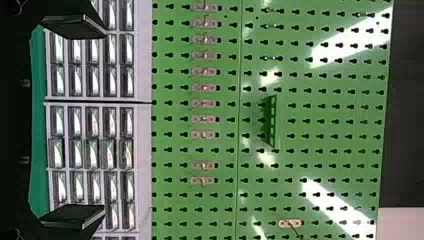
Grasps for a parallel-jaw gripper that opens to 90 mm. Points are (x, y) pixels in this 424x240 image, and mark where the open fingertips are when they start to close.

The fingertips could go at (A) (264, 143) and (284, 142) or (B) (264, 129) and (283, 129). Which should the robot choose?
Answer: B

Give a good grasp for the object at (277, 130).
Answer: [[264, 122], [283, 122]]

